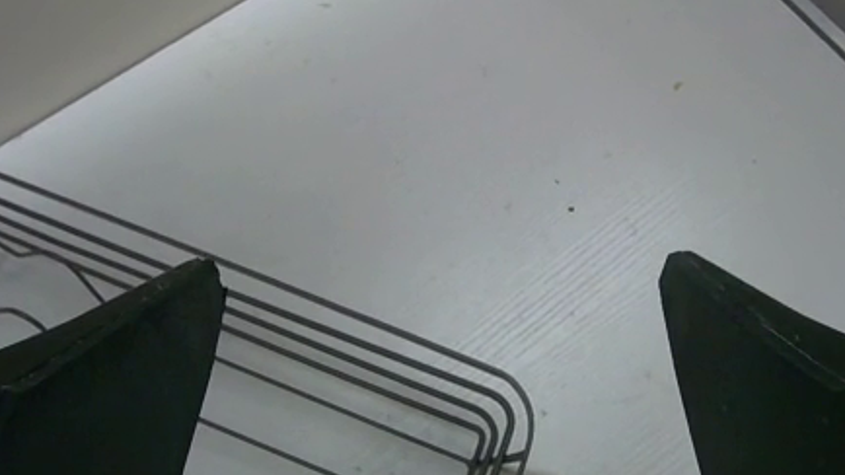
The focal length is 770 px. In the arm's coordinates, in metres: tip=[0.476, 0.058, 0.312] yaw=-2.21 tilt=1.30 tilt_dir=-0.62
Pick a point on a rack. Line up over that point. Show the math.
Rack: at (357, 448)
Spot straight below the gripper: (485, 432)
Gap right in the picture ≈ -0.067 m
Gap up in the picture ≈ -0.007 m
Picture right, in the arm's axes = (cos(yaw), sin(yaw)) = (cos(-2.21), sin(-2.21)) = (-0.597, -0.803)
Picture up, in the arm's axes = (-sin(yaw), cos(yaw)) = (0.803, -0.597)
Move = gap right × picture right + gap up × picture up = -0.067 × (-0.597, -0.803) + (-0.007) × (0.803, -0.597) = (0.034, 0.058) m
Goal = tip + move = (0.476, 0.058) + (0.034, 0.058) = (0.510, 0.116) m
Distance to move = √(0.034² + 0.058²) = 0.067 m
Already lined up (within 0.02 m)? 0.067 ≥ 0.02, so no
